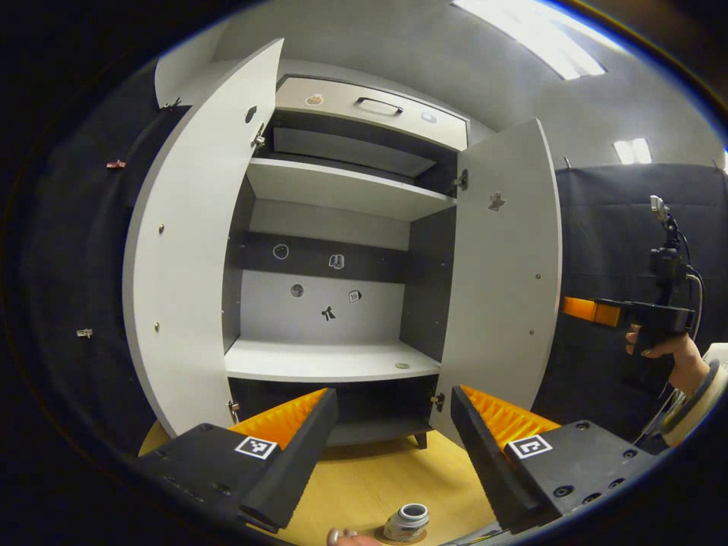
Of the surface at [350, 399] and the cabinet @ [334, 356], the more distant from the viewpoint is the surface at [350, 399].
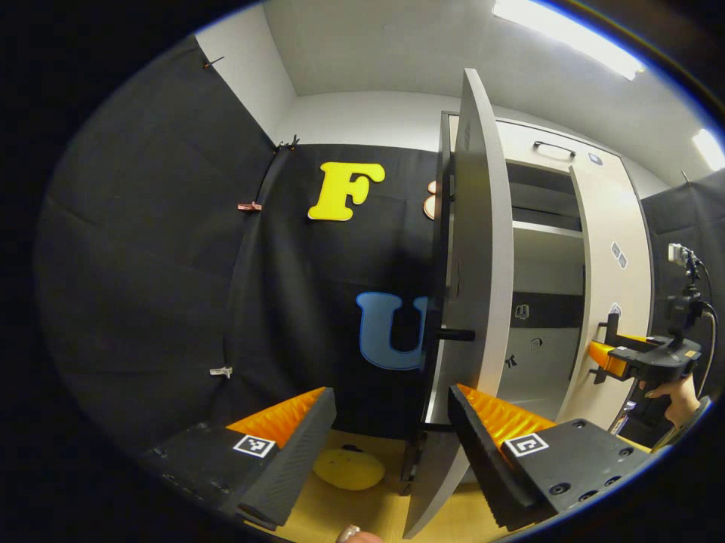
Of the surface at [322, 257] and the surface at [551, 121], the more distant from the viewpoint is the surface at [551, 121].
